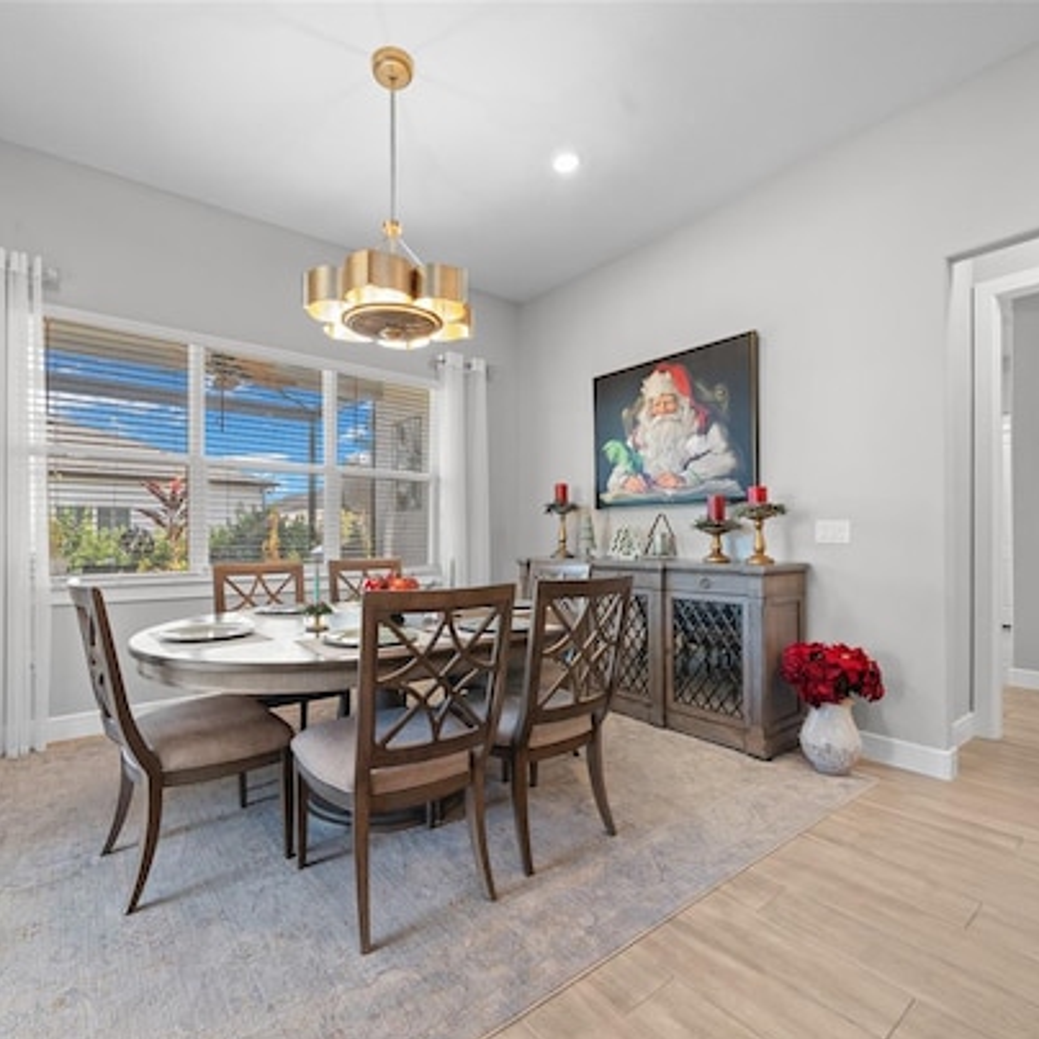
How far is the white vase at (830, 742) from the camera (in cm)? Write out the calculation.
Opposite edges: (832, 702), (832, 776)
Physical size ≈ 32.5 cm
Size in the image = 776 - 702 = 74 px
Focal length ≈ 610 px
Depth = focal length * physical size / size in the image = 610 * 32.5 / 74 = 267.9 cm
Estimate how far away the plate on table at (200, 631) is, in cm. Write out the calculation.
Opposite edges: (157, 636), (253, 627)
Physical size ≈ 33.2 cm
Size in the image = sqrt((253 - 157)^2 + (636 - 627)^2) = 96 px
Depth = focal length * physical size / size in the image = 610 * 33.2 / 96 = 211.0 cm
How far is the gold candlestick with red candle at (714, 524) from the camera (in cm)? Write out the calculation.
Opposite edges: (708, 497), (729, 560)
Physical size ≈ 35.0 cm
Size in the image = sqrt((729 - 708)^2 + (560 - 497)^2) = 66 px
Depth = focal length * physical size / size in the image = 610 * 35.0 / 66 = 323.5 cm
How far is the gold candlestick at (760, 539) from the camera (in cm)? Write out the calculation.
Opposite edges: (766, 500), (752, 565)
Physical size ≈ 33.7 cm
Size in the image = sqrt((766 - 752)^2 + (565 - 500)^2) = 66 px
Depth = focal length * physical size / size in the image = 610 * 33.7 / 66 = 311.5 cm
